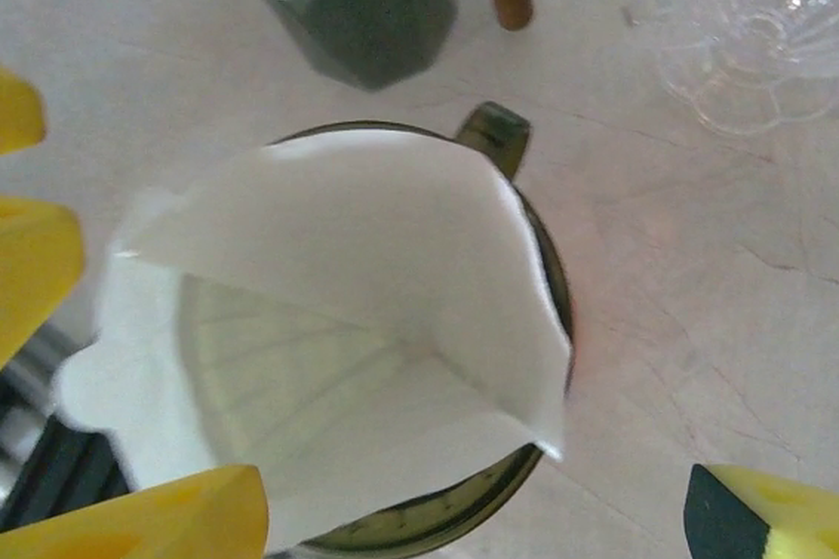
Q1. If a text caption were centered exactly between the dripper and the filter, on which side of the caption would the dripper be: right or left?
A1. right

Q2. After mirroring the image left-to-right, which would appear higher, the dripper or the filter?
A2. the dripper

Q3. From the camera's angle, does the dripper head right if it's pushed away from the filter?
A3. yes

